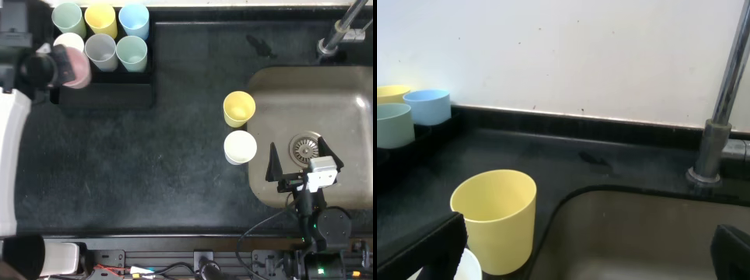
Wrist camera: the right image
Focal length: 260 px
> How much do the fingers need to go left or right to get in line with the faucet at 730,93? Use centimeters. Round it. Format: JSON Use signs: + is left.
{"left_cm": -19}
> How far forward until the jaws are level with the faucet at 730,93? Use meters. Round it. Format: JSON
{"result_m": 0.28}
